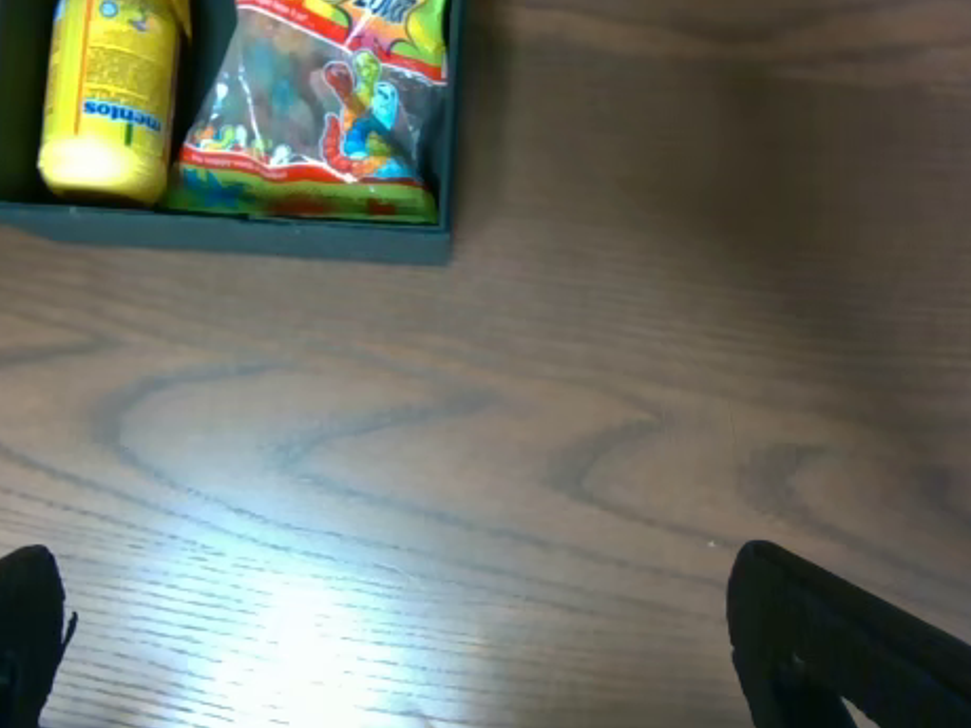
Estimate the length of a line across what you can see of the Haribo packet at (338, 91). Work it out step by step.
Actual span ≈ 10.6 cm
Edges: (214, 85), (441, 97)
Span in the image = √((441 - 214)² + (97 - 85)²) = 227 px
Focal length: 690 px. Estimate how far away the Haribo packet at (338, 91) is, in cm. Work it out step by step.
Depth = focal length · actual span / span in the image = 690 · 10.6 / 227 = 32.2 cm
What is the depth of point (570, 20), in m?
0.346
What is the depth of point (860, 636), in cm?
6.7
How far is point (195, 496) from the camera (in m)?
0.348
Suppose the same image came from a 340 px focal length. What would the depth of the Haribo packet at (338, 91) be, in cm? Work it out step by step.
Depth = focal length · actual span / span in the image = 340 · 10.6 / 227 = 15.9 cm
